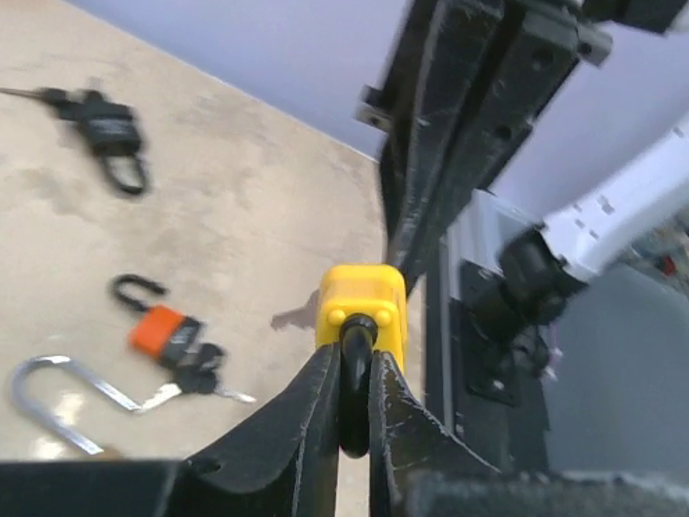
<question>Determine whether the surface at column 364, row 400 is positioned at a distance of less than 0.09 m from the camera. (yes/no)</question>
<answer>no</answer>
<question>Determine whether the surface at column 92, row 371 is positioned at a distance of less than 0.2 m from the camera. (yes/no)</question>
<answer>no</answer>
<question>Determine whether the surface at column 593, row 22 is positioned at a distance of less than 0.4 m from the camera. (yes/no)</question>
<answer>yes</answer>
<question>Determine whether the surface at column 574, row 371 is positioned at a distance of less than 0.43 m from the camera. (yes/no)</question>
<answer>no</answer>
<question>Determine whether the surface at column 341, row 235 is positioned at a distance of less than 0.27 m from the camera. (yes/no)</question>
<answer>no</answer>
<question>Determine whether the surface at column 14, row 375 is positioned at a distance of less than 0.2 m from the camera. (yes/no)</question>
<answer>no</answer>
